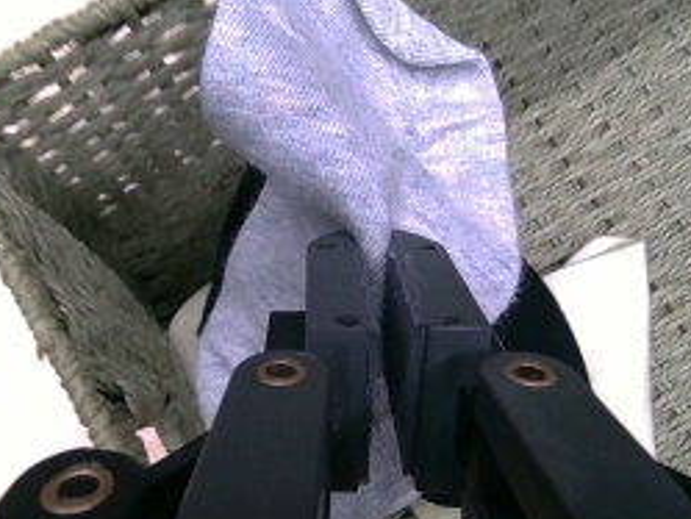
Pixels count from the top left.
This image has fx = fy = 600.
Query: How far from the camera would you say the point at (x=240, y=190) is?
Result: 239 mm.
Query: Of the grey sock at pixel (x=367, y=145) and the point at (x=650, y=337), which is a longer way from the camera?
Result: The point at (x=650, y=337).
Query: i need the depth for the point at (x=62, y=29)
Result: 147 mm.
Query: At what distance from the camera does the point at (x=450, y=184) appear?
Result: 145 mm.
